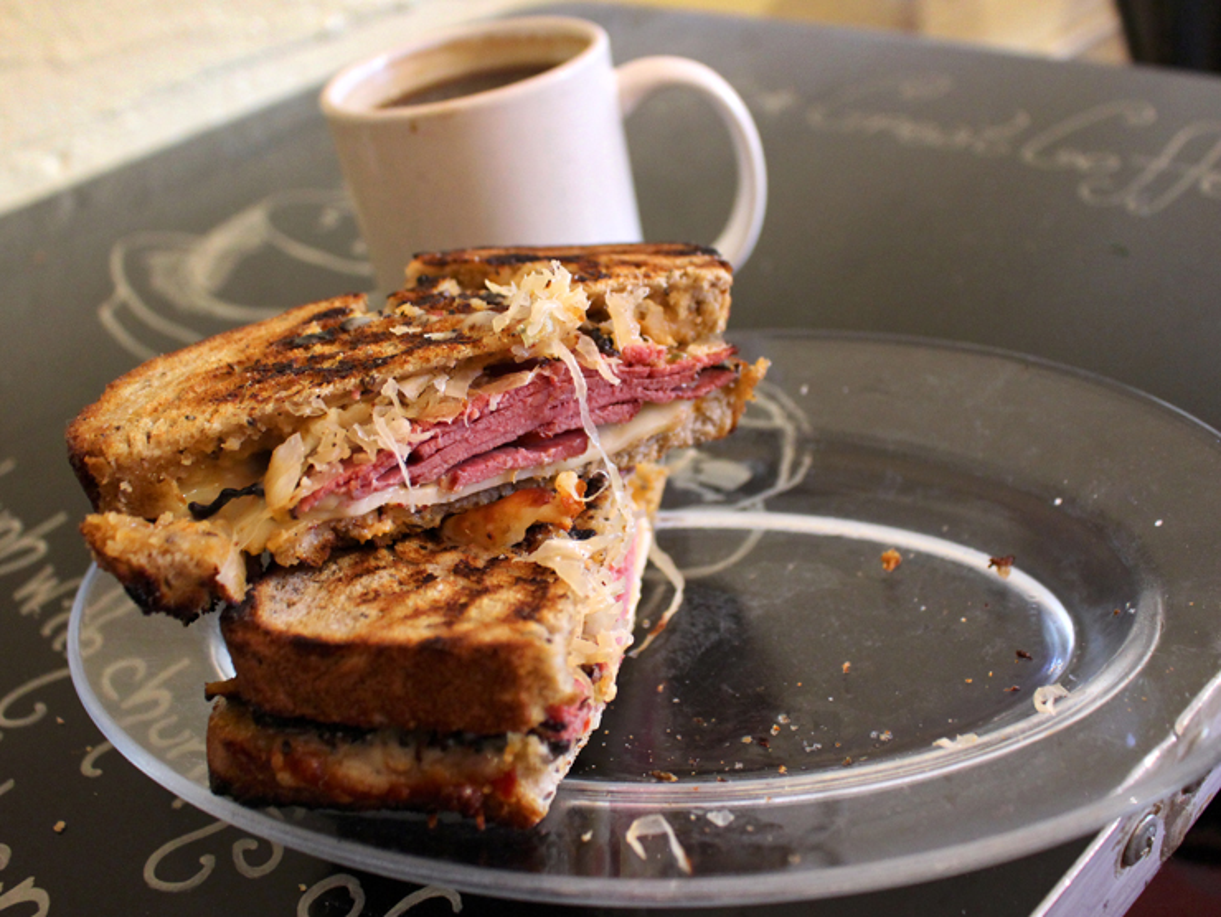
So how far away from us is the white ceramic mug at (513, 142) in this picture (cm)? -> 39.8 centimeters
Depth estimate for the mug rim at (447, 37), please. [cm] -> 43.7 centimeters
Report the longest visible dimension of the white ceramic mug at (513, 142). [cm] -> 10.7 centimeters
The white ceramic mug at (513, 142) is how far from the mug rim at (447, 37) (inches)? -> 2.2 inches
